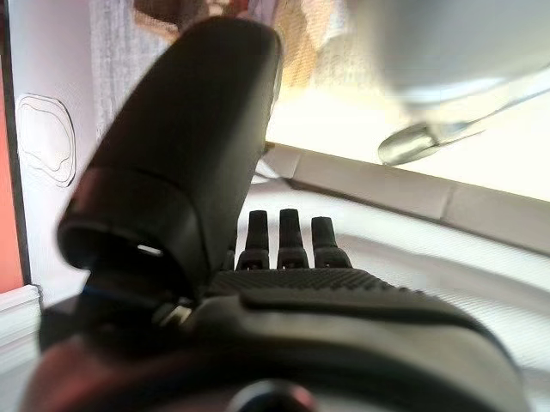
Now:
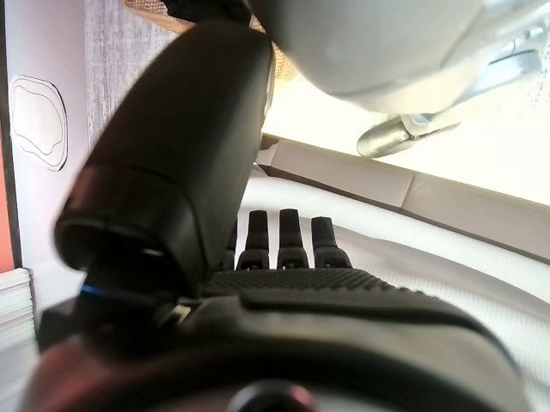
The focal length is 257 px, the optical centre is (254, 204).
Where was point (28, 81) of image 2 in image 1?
[35, 99]
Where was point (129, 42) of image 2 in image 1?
[136, 57]
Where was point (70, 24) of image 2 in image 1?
[76, 42]
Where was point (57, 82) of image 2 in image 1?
[64, 99]
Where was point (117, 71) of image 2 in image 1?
[124, 86]
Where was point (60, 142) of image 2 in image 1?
[68, 158]
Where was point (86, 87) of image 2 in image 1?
[93, 103]
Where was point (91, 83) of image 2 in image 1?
[98, 99]
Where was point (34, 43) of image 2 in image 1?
[41, 61]
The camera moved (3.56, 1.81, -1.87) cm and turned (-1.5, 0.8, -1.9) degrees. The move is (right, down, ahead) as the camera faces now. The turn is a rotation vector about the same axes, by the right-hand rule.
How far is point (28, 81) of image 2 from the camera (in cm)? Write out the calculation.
Same point in image 1: (35, 99)
Lens distortion: small
Without the rotation = (35, 99) rotated by (1.5, -0.8, 1.9) degrees = (30, 82)
Parallax in x = 30 − 28 = 2 px, too small to triangulate
Estimated depth ≈ 188.4 cm
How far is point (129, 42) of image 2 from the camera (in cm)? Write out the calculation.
Same point in image 1: (136, 57)
Lens distortion: small
Without the rotation = (136, 57) rotated by (1.5, -0.8, 1.9) degrees = (135, 43)
Parallax in x = 135 − 129 = 6 px, too small to triangulate
Estimated depth ≈ 124.4 cm
